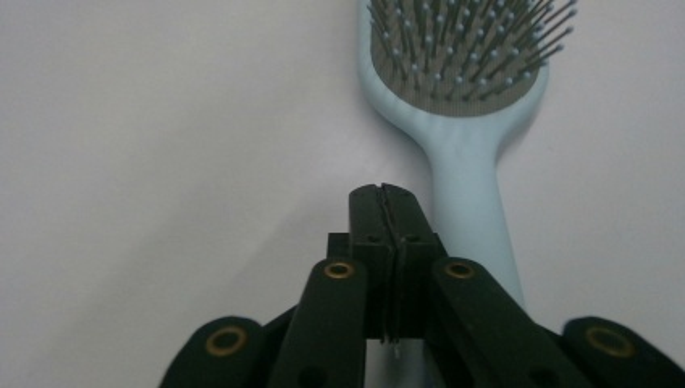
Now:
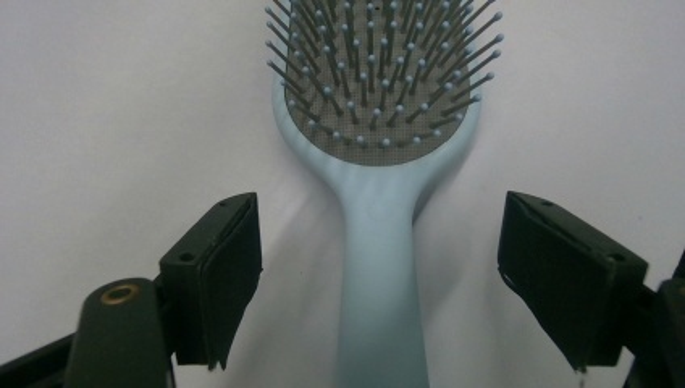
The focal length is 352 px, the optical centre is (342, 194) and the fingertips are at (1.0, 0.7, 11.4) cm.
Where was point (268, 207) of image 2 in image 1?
[351, 164]
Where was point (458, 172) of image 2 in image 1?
[525, 135]
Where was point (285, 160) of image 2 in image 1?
[364, 123]
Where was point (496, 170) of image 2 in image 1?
[561, 134]
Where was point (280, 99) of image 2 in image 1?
[368, 62]
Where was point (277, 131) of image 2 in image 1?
[359, 94]
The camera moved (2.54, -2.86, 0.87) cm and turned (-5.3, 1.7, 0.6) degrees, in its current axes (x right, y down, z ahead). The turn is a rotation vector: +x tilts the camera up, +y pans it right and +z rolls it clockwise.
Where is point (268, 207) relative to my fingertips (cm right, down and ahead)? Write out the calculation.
Same point in image 1: (351, 164)
Lens distortion: small
Corrected for the turn = (351, 164) rotated by (5.3, -1.7, -0.6) degrees = (340, 131)
Disparity in y = 131 − 207 = -76 px
Pixels from centre = 131 − 194 = -63 px
Depth = (focal length × move down − pixels from centre × move ahead) ÷ disparity = (352 × (-2.86) − (-63) × 0.87) ÷ (-76) = (-1006.72 − (-54.81)) ÷ (-76) = -951.91 ÷ (-76) = 12.5 cm
Right of the camera = (x − centre x) × depth ÷ focal length = (268 − 342) × 12.5 ÷ 352 = -2.6 cm
Down from the camera = (y − centre y) × depth ÷ focal length = (207 − 194) × 12.5 ÷ 352 = 0.5 cm
From the fingertips = (right, down, depth) − fingertips = (-2.6, 0.5, 12.5) − (1.0, 0.7, 11.4) = (-3.6, -0.2, 1.1) cm
Would closing now pinch that exact spot? maybe
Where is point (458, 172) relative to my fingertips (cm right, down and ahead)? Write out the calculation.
Same point in image 1: (525, 135)
Lens distortion: small
Corrected for the turn = (525, 135) rotated by (5.3, -1.7, -0.6) degrees = (515, 100)
Disparity in y = 100 − 172 = -72 px
Pixels from centre = 100 − 194 = -94 px
Depth = (focal length × move down − pixels from centre × move ahead) ÷ disparity = (352 × (-2.86) − (-94) × 0.87) ÷ (-72) = (-1006.72 − (-81.78)) ÷ (-72) = -924.94 ÷ (-72) = 12.8 cm
Right of the camera = (x − centre x) × depth ÷ focal length = (458 − 342) × 12.8 ÷ 352 = 4.2 cm
Down from the camera = (y − centre y) × depth ÷ focal length = (172 − 194) × 12.8 ÷ 352 = -0.8 cm
From the fingertips = (right, down, depth) − fingertips = (4.2, -0.8, 12.8) − (1.0, 0.7, 11.4) = (3.2, -1.5, 1.4) cm
Would closing now pinch that exact spot? no
